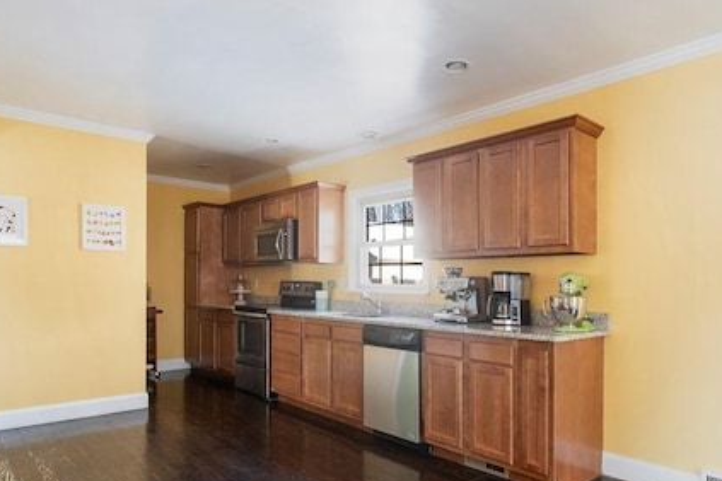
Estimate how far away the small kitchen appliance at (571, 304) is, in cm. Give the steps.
Opposite edges: (570, 272), (570, 329)
Actual span: about 36.2 cm
Apparent span = 329 - 272 = 57 px
Focal length: about 510 px
Depth = focal length * actual span / apparent span = 510 * 36.2 / 57 = 323.9 cm
